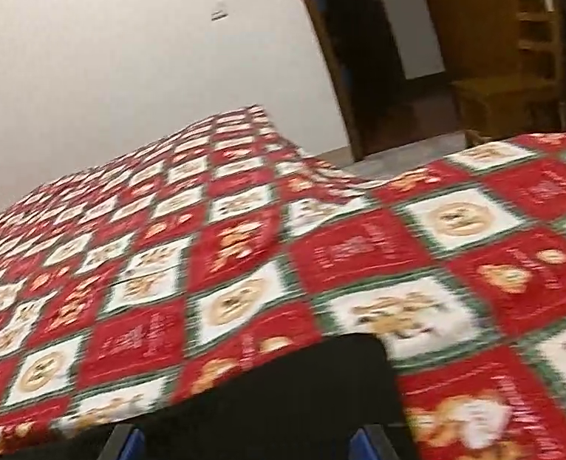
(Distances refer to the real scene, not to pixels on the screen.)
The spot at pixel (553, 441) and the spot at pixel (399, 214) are 24.0 cm apart.
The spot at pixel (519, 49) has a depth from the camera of 172.3 cm.
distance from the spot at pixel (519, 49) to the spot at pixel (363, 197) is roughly 182.2 cm
